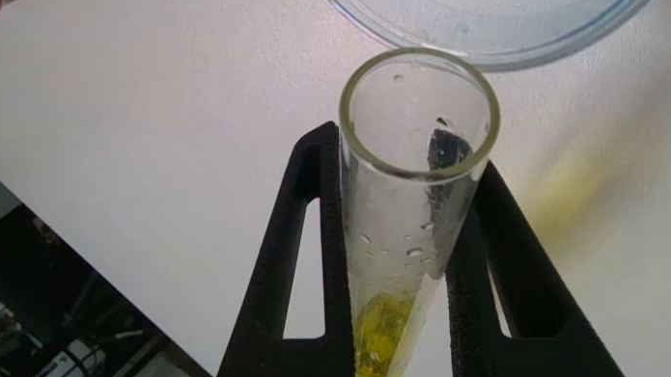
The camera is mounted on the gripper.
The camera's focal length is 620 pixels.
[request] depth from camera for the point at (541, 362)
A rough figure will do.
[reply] Somewhere near 8 centimeters.
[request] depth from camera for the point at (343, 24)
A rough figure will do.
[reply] Somewhere near 20 centimeters.
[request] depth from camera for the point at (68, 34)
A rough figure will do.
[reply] Somewhere near 30 centimeters.
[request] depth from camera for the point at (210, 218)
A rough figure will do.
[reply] Somewhere near 33 centimeters.
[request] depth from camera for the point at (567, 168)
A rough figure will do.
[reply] Somewhere near 18 centimeters.
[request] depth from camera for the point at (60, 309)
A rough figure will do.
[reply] Somewhere near 167 centimeters.
